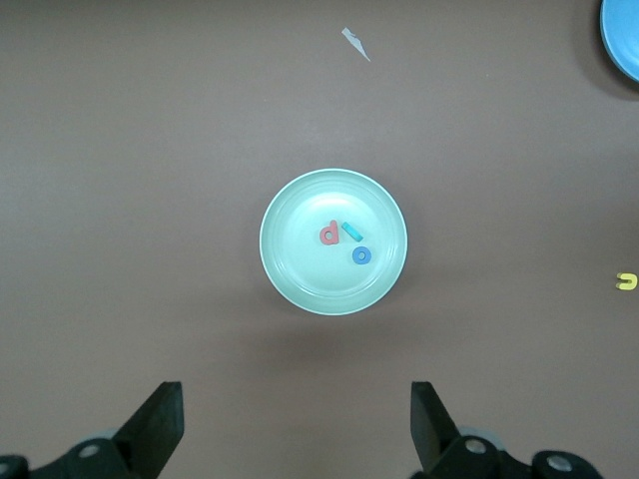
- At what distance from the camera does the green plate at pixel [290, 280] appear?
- Depth: 21.0 inches.
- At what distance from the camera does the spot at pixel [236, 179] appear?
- Depth: 21.1 inches.
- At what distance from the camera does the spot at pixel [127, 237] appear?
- Depth: 21.4 inches.
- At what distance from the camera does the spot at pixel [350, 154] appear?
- Depth: 20.9 inches.
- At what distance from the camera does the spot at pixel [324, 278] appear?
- Depth: 21.3 inches.
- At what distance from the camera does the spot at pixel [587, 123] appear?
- Depth: 20.6 inches.
